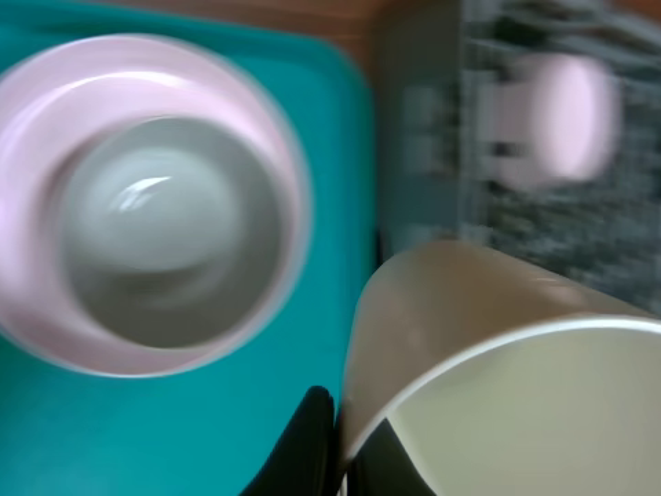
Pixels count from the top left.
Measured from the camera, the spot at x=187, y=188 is 26.7 cm away.
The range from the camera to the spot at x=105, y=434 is 26.5 cm.
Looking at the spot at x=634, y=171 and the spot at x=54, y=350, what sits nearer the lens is the spot at x=54, y=350.
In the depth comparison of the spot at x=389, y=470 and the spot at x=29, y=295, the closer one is the spot at x=389, y=470.
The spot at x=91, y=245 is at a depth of 23.9 cm.
